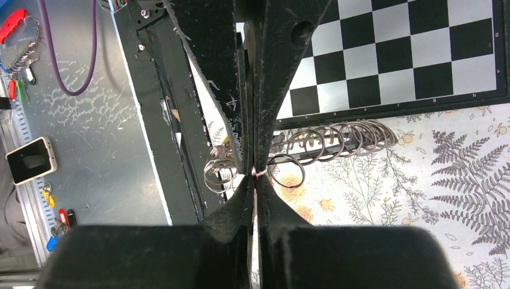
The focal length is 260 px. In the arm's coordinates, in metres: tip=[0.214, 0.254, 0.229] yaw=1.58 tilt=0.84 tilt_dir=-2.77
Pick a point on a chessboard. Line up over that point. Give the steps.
Chessboard: at (404, 55)
Spot straight below the gripper: (318, 144)
Offset right in the image ≈ 0.097 m
Offset up in the image ≈ 0.104 m
Image right, in the arm's axes = (cos(yaw), sin(yaw)) = (cos(1.58), sin(1.58)) = (-0.009, 1.000)
Image up, in the arm's axes = (-sin(yaw), cos(yaw)) = (-1.000, -0.009)
Move = offset right × image right + offset up × image up = 0.097 × (-0.009, 1.000) + 0.104 × (-1.000, -0.009) = (-0.105, 0.096) m
Target = tip + move = (0.214, 0.254) + (-0.105, 0.096) = (0.109, 0.350) m
Distance to move = √((-0.105)² + 0.096²) = 0.142 m
Lined up to begin with (within 0.02 m)? 0.142 ≥ 0.02, so no
